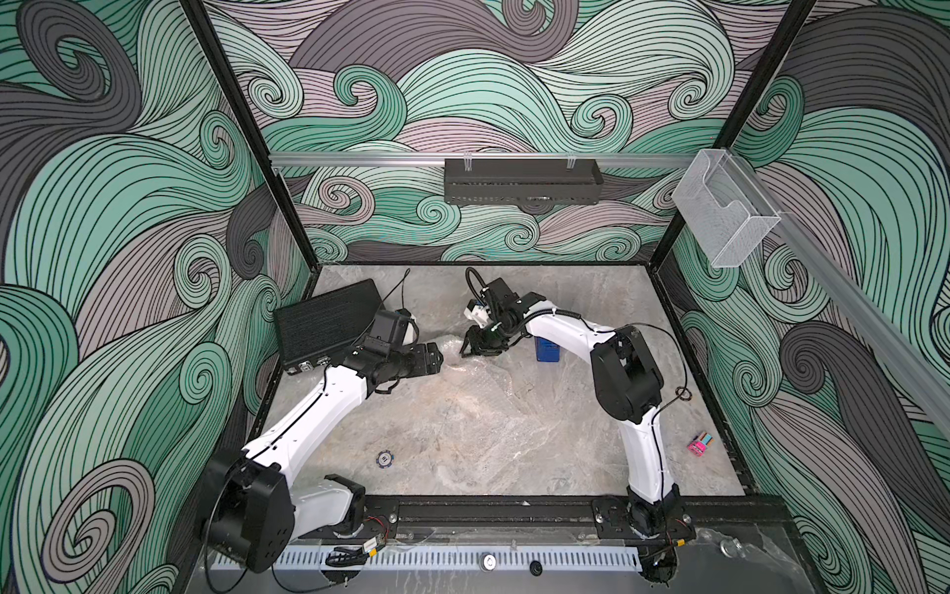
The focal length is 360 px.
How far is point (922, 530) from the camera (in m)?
0.54
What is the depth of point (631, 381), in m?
0.56
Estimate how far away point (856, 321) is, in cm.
60.0
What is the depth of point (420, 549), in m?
0.72
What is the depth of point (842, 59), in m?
0.67
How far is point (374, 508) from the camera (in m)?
0.76
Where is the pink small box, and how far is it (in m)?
(697, 446), 0.823 m
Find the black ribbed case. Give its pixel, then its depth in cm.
(312, 332), 98.4 cm
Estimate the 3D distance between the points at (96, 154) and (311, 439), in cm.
54.5
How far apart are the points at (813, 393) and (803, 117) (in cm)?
55.6
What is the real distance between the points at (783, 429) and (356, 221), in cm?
122.1
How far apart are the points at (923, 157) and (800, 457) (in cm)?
57.6
